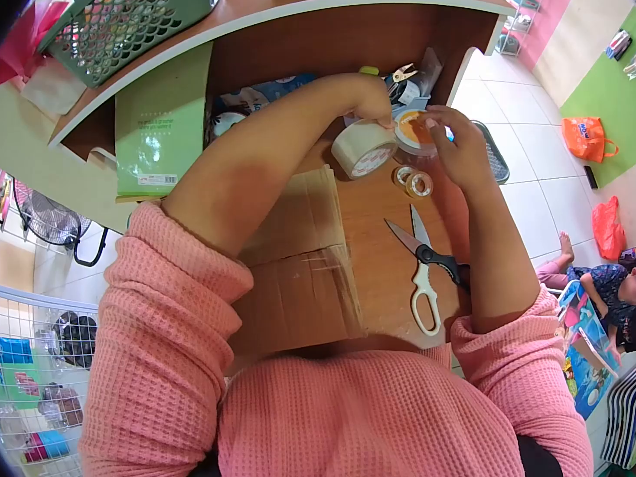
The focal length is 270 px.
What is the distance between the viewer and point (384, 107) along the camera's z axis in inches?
11.62

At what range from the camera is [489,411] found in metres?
0.175

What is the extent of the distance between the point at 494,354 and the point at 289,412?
251mm

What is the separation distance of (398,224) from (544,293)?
0.244 metres

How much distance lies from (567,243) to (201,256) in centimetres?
149.9

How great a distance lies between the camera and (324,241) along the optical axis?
0.304 m

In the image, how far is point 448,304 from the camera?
1.162 feet

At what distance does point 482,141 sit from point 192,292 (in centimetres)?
36.9

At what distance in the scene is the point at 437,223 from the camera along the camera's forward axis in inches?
15.34

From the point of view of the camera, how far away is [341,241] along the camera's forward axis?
30.2cm

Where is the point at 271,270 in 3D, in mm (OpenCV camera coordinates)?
(-55, 37, 310)

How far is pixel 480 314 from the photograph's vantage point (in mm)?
302

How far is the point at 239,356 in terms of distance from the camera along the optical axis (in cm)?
29.1

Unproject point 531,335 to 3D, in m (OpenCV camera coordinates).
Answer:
(0.255, 0.118, 0.231)

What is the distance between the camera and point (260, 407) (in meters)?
0.200

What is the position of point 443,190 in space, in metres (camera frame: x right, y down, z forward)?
(0.208, -0.084, 0.408)
